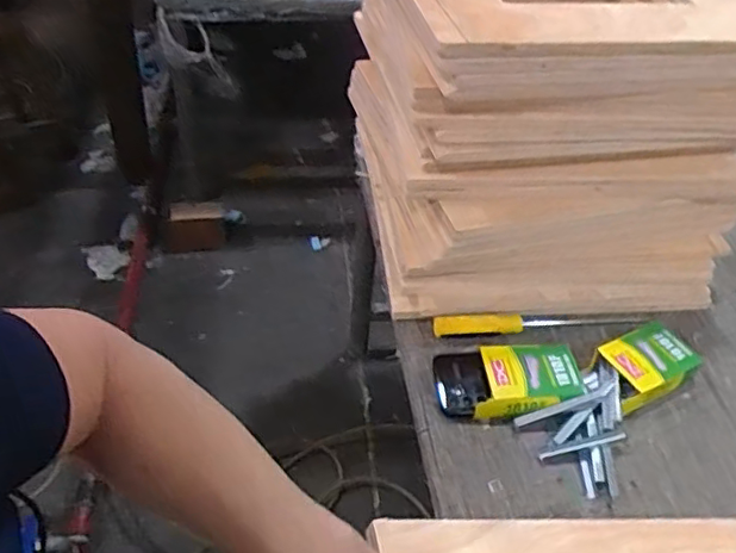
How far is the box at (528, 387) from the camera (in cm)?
78.3
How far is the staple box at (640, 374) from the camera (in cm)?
81.3
